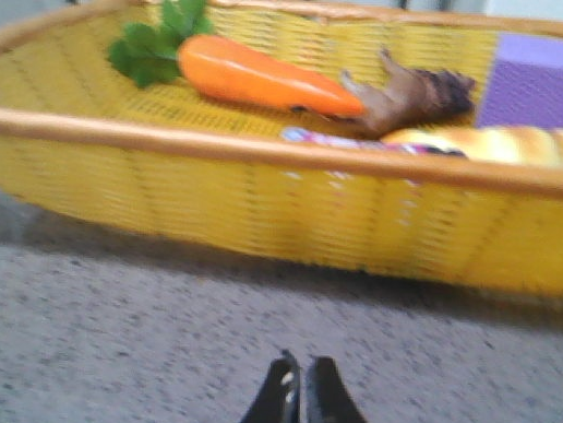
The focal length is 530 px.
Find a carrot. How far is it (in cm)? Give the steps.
Location: (261, 75)
Endpoints: (263, 106), (278, 60)
Size in pixels = √((278 − 263)² + (106 − 60)²) = 48 px
Real size ≈ 3.2 cm
Distance from the camera = focal length × real size ÷ size in pixels = 530 × 3.2 ÷ 48 = 35.3 cm
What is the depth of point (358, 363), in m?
0.196
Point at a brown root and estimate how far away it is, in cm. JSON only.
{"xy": [415, 100], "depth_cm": 36.8}
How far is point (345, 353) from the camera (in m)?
0.199
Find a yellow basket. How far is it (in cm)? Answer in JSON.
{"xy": [272, 202], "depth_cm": 19.8}
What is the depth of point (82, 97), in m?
0.334
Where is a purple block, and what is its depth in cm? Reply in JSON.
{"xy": [539, 82], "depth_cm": 32.3}
